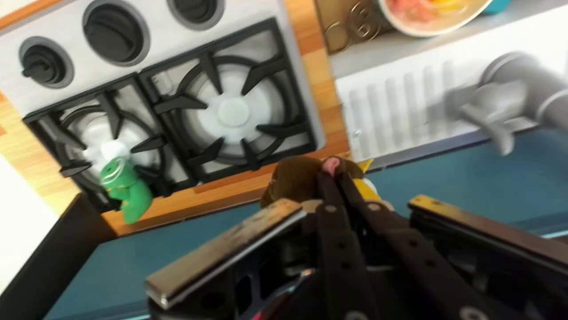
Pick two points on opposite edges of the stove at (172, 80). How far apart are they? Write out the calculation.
Real size ≈ 28.2 cm
Edges: (27, 124), (296, 44)
Size in the image = √((296 − 27)² + (124 − 44)²) = 281 px
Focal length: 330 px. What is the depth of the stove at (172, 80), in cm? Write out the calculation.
Distance = focal length × real size / size in the image = 330 × 28.2 / 281 = 33.1 cm
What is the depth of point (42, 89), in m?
0.32
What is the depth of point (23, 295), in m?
0.32
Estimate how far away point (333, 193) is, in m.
0.14
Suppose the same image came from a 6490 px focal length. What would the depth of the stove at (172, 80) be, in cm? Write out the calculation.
Distance = focal length × real size / size in the image = 6490 × 28.2 / 281 = 651.3 cm
